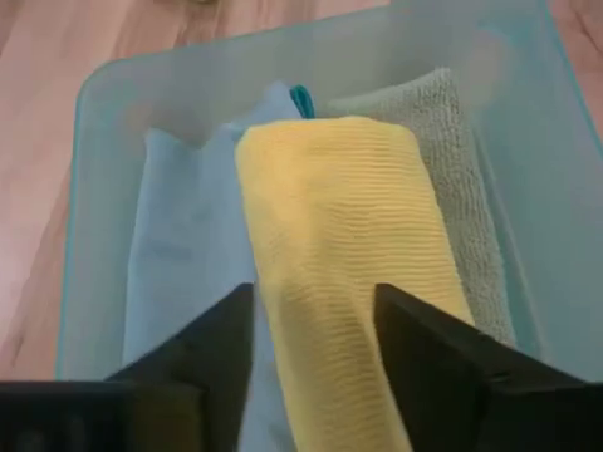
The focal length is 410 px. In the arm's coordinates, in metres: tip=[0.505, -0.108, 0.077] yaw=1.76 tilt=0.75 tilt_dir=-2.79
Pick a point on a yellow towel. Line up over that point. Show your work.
Yellow towel: pixel (343, 239)
Going straight down, the gripper lands at: (315, 298)
Error right in the picture ≈ 0.008 m
Error up in the picture ≈ 0.018 m
Picture right, in the arm's axes = (cos(yaw), sin(yaw)) = (cos(1.76), sin(1.76)) = (-0.188, 0.982)
Picture up, in the arm's axes = (-sin(yaw), cos(yaw)) = (-0.982, -0.188)
Move = error right × picture right + error up × picture up = 0.008 × (-0.188, 0.982) + 0.018 × (-0.982, -0.188) = (-0.019, 0.004) m
Target = tip + move = (0.505, -0.108) + (-0.019, 0.004) = (0.486, -0.104) m
Length of the move = √((-0.019)² + 0.004²) = 0.019 m
Lined up to begin with (within 0.02 m)? 0.019 < 0.02, so yes
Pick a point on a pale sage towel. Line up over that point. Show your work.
Pale sage towel: pixel (456, 163)
Going straight down, the gripper lands at: (315, 298)
Error right in the picture ≈ 0.056 m
Error up in the picture ≈ 0.062 m
Picture right, in the arm's axes = (cos(yaw), sin(yaw)) = (cos(1.76), sin(1.76)) = (-0.188, 0.982)
Picture up, in the arm's axes = (-sin(yaw), cos(yaw)) = (-0.982, -0.188)
Move = error right × picture right + error up × picture up = 0.056 × (-0.188, 0.982) + 0.062 × (-0.982, -0.188) = (-0.071, 0.043) m
Target = tip + move = (0.505, -0.108) + (-0.071, 0.043) = (0.434, -0.065) m
Length of the move = √((-0.071)² + 0.043²) = 0.083 m
Lined up to begin with (within 0.02 m)? 0.083 ≥ 0.02, so no
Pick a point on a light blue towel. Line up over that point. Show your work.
Light blue towel: pixel (180, 251)
Going straight down, the gripper lands at: (315, 298)
Error right in the picture ≈ -0.057 m
Error up in the picture ≈ 0.031 m
Picture right, in the arm's axes = (cos(yaw), sin(yaw)) = (cos(1.76), sin(1.76)) = (-0.188, 0.982)
Picture up, in the arm's axes = (-sin(yaw), cos(yaw)) = (-0.982, -0.188)
Move = error right × picture right + error up × picture up = -0.057 × (-0.188, 0.982) + 0.031 × (-0.982, -0.188) = (-0.020, -0.062) m
Target = tip + move = (0.505, -0.108) + (-0.020, -0.062) = (0.485, -0.170) m
Length of the move = √((-0.020)² + (-0.062)²) = 0.065 m
Lined up to begin with (within 0.02 m)? 0.065 ≥ 0.02, so no
